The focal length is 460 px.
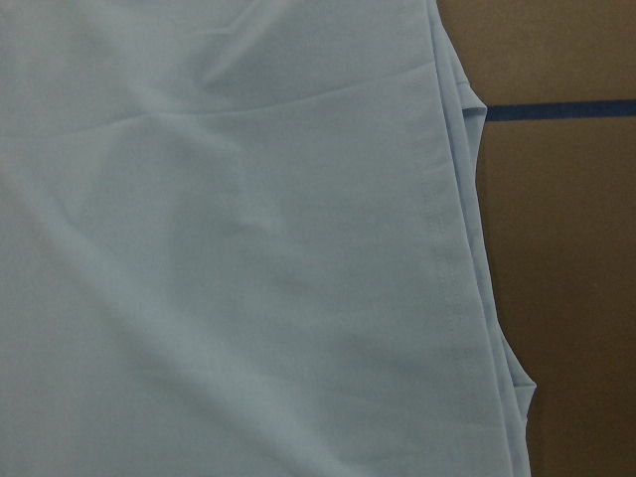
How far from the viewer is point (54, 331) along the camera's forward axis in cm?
31.3

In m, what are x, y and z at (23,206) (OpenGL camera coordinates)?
(-0.211, 0.022, -0.327)

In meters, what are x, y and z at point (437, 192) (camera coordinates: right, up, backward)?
(0.071, 0.027, -0.275)

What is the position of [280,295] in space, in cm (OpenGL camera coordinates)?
(-2.4, -3.6, -28.3)

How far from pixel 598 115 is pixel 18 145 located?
0.389 metres

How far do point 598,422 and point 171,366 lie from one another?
249mm

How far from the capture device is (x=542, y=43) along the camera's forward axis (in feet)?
0.905

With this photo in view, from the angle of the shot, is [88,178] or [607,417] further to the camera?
[88,178]

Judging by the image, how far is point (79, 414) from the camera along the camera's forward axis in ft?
0.986

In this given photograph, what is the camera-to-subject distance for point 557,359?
252 mm

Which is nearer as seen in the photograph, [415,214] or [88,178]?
[415,214]

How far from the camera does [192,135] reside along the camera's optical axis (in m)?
0.312

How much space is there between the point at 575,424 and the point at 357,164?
0.190m

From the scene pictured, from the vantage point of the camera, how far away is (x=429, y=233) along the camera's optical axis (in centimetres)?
27.4

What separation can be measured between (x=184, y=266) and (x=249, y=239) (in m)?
0.048

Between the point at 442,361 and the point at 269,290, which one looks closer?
the point at 442,361

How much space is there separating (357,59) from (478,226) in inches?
5.15

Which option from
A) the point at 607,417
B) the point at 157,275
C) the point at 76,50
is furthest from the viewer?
the point at 76,50

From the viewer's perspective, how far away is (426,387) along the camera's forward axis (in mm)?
262

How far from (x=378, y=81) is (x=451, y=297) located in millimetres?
141

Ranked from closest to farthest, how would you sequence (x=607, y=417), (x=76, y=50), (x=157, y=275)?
(x=607, y=417) < (x=157, y=275) < (x=76, y=50)

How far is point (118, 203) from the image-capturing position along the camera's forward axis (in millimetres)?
315

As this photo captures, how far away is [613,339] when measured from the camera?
0.815 ft
